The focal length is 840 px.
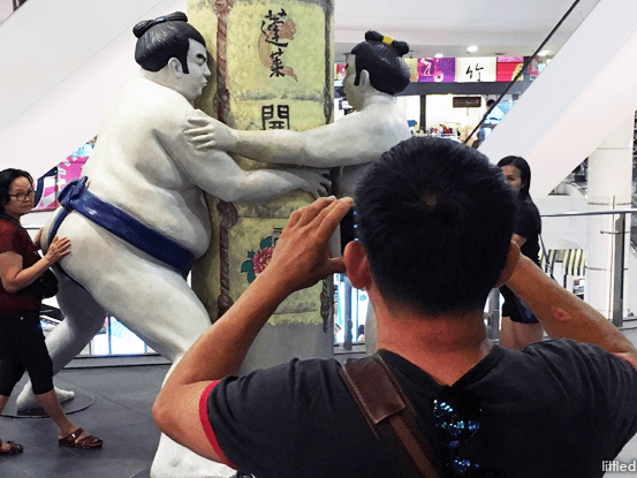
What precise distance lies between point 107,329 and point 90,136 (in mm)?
3358

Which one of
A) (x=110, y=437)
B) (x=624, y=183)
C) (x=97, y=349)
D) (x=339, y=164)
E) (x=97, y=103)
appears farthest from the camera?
(x=624, y=183)

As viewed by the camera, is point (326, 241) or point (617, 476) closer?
point (326, 241)

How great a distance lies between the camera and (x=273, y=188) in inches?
125

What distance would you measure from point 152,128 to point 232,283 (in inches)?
26.4

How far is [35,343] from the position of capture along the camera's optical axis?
3.56 metres

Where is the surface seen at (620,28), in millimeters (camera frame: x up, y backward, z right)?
(1887, -7461, 2702)

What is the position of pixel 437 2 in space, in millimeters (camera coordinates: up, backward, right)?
(3124, -11053, 1570)

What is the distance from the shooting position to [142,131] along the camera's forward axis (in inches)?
122

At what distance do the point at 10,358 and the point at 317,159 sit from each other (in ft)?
5.23

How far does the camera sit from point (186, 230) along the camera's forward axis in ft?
10.5

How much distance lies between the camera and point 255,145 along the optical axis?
310 cm

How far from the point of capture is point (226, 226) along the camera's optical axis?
3.28 metres

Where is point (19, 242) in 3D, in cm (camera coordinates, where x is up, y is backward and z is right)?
(-1, -345, -123)

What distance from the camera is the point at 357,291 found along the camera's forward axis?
18.5 ft

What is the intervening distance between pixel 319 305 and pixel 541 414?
7.44ft

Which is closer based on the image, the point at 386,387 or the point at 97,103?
the point at 386,387

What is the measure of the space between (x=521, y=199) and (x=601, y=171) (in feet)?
22.8

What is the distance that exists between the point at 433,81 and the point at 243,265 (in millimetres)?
16685

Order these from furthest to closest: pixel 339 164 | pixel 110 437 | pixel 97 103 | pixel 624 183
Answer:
pixel 624 183 > pixel 97 103 > pixel 110 437 > pixel 339 164

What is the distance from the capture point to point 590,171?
33.9 ft

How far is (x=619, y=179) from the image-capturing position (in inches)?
393

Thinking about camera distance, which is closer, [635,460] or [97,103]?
[635,460]
